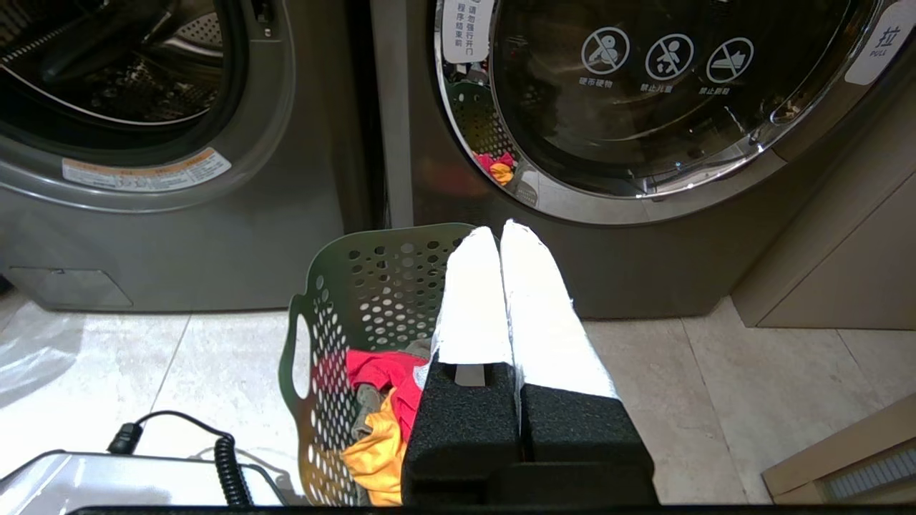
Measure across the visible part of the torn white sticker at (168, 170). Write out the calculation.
True span ~ 25.2 cm
Edge pixels: (65, 179), (231, 166)
Apparent span = sqrt((231 - 65)**2 + (179 - 166)**2) = 167 px
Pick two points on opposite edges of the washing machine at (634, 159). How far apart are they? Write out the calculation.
True span ~ 63.5 cm
Edge pixels: (386, 159), (833, 159)
Apparent span = 833 - 386 = 447 px
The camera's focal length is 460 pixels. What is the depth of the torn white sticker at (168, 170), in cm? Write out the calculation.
Distance from the camera = focal length * true span / apparent span = 460 * 25.2 / 167 = 69.4 cm
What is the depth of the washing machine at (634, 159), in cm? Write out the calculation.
Distance from the camera = focal length * true span / apparent span = 460 * 63.5 / 447 = 65.3 cm
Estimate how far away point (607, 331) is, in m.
0.930
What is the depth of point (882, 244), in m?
0.749
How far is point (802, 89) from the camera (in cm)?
56.2
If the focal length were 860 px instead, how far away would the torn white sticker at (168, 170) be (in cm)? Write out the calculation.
Distance from the camera = focal length * true span / apparent span = 860 * 25.2 / 167 = 129.8 cm
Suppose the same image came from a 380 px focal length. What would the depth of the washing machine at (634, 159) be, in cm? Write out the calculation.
Distance from the camera = focal length * true span / apparent span = 380 * 63.5 / 447 = 54.0 cm
